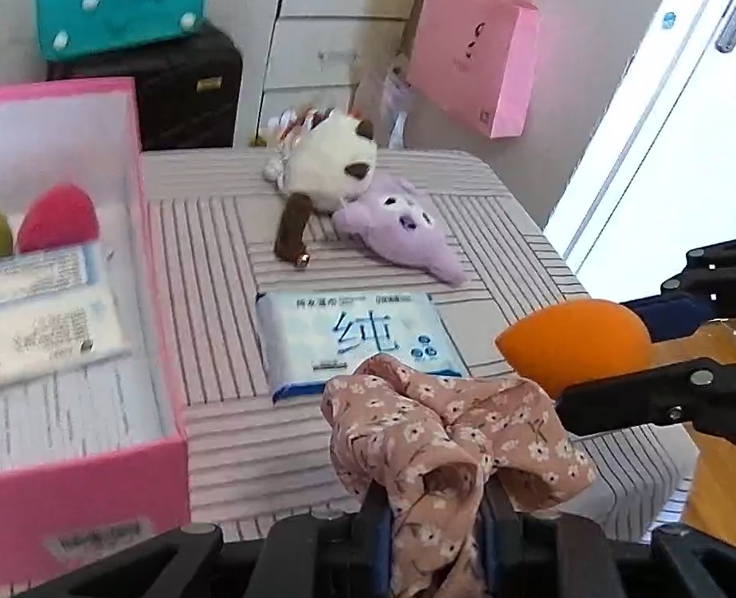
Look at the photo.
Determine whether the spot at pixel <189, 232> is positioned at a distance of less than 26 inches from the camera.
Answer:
yes
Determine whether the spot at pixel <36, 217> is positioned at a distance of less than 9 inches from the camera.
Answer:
no
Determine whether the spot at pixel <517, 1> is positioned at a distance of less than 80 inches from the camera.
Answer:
yes
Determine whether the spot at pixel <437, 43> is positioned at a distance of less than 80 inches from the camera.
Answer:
yes
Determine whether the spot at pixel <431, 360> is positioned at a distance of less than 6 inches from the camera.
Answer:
no
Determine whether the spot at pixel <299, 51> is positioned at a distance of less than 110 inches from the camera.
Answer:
yes
